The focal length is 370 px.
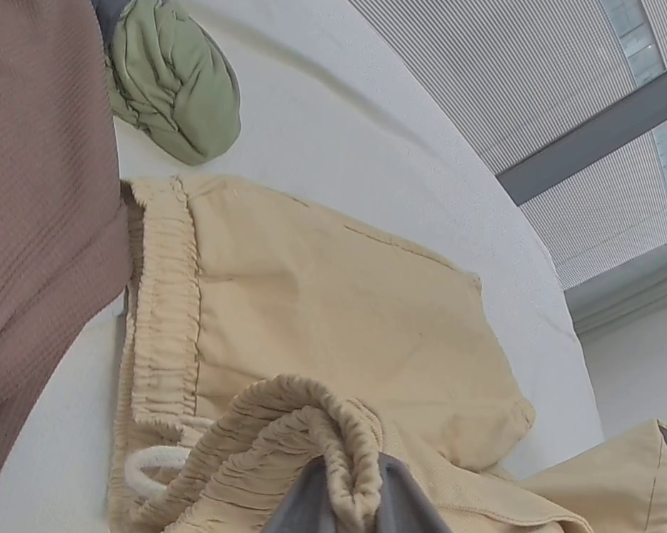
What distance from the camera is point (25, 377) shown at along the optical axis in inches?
4.47

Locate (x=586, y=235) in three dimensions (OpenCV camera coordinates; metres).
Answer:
(1.167, -0.142, 1.489)

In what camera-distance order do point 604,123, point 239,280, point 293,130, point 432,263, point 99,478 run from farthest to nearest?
1. point 604,123
2. point 432,263
3. point 293,130
4. point 239,280
5. point 99,478

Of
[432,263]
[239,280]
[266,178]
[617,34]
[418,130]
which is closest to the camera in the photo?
[239,280]

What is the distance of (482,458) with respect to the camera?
11.99 inches

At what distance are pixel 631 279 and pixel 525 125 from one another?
3.064 ft

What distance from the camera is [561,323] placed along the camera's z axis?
3.311 ft

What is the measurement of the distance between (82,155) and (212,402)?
0.427 feet

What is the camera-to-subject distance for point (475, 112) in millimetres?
1276

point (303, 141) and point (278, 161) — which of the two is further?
point (303, 141)

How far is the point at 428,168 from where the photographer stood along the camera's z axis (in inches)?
24.23

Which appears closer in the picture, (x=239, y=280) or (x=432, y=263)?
(x=239, y=280)

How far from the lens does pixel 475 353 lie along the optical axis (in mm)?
384

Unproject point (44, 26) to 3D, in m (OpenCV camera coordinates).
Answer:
(-0.144, -0.118, 0.135)

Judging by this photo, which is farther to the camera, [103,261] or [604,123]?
[604,123]

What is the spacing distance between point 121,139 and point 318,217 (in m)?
0.151

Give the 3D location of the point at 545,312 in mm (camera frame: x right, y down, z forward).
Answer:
(545, 118, 862)

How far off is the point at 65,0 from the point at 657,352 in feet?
7.688

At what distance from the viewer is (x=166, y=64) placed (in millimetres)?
213

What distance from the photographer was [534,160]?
1.341 meters

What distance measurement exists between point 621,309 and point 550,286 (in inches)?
36.99

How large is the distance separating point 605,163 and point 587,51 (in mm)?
451

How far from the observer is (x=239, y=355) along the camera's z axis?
0.169 m
